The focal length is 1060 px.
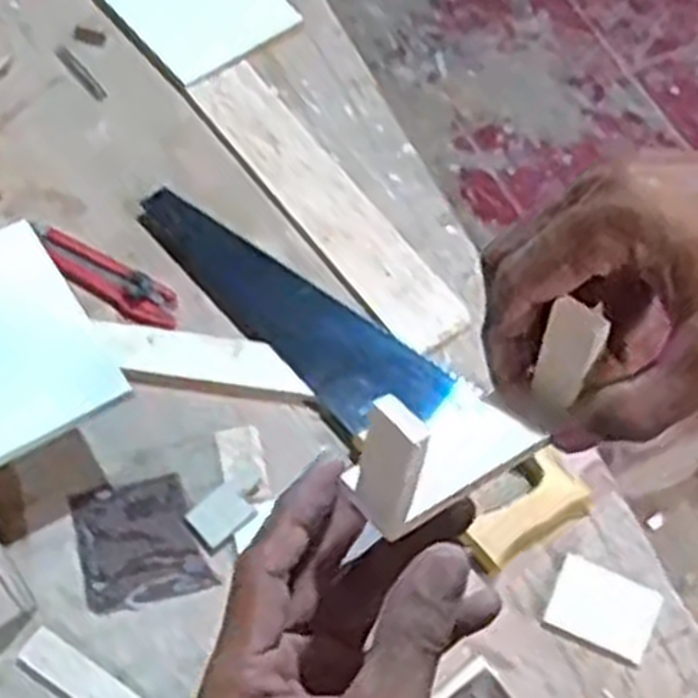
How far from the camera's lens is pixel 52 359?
73.2cm

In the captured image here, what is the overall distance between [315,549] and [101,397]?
0.396 meters

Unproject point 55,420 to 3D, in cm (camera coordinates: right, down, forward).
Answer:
(-20.1, 4.9, 71.4)

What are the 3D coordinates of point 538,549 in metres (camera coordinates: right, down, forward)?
(0.135, 0.142, 0.742)

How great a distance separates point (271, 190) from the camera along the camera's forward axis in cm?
89.6

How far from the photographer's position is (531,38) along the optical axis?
1874 millimetres

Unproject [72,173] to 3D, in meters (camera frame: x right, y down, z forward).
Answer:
(-0.234, -0.148, 0.904)

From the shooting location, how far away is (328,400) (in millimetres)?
791

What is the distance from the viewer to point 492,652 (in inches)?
27.76

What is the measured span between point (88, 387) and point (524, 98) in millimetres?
1251

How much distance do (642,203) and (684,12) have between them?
1.736m

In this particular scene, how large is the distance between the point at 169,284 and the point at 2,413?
7.19 inches

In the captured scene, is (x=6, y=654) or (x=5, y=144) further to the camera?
(x=5, y=144)

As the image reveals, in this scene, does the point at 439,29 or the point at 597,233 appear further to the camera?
the point at 439,29

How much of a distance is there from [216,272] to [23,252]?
15.4 cm

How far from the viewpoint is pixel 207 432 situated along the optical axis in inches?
30.77

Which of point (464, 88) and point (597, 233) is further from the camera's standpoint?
point (464, 88)

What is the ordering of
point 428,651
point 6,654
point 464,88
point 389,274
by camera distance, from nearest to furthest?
point 428,651
point 6,654
point 389,274
point 464,88

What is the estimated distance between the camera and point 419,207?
2.936 ft

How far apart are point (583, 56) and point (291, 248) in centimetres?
115.3

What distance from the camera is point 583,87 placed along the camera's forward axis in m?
1.811

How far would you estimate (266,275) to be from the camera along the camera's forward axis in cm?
84.8

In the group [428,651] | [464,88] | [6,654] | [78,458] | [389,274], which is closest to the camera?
[428,651]
